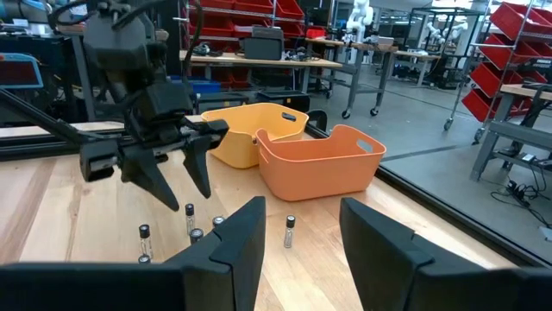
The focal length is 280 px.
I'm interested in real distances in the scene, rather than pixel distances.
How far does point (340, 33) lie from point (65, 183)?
4.190 m

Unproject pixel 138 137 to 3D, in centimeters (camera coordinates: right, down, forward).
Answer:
(-16.3, -2.3, 32.6)

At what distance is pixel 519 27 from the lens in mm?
2932

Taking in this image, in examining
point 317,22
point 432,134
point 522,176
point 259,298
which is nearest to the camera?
point 259,298

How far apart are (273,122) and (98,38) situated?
424 millimetres

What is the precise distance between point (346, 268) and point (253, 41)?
2.927 metres

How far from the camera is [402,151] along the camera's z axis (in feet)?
9.691

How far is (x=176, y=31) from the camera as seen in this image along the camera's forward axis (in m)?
3.168

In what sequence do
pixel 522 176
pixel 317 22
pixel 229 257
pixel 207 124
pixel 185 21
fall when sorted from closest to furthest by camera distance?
1. pixel 229 257
2. pixel 207 124
3. pixel 522 176
4. pixel 185 21
5. pixel 317 22

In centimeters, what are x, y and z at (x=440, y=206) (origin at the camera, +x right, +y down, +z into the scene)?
(25.3, 7.6, 43.6)

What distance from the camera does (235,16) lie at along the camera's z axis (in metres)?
3.427

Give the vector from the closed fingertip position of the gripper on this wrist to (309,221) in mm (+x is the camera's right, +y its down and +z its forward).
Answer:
(34, 73, 292)

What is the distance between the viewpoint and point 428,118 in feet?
13.746

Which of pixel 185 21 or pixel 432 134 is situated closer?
pixel 185 21

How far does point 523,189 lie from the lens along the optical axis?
7.732 feet

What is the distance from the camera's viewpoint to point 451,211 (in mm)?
423

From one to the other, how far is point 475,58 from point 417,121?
1857 millimetres

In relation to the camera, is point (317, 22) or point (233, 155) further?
point (317, 22)

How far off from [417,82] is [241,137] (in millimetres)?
6486

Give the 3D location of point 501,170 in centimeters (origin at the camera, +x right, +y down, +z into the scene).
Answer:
(217.7, 13.0, 271.2)

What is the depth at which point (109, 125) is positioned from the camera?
633 millimetres

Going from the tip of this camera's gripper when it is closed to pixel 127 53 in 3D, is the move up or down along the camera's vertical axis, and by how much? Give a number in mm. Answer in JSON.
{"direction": "up", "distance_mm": 127}

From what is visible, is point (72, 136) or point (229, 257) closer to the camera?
point (229, 257)

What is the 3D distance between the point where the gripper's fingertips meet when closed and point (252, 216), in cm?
3.0

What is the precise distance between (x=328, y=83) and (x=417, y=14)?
2467mm

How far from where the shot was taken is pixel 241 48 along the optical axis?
3.294 m

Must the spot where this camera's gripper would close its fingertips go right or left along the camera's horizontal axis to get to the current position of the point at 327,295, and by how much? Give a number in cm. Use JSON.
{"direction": "right", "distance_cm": 4.1}
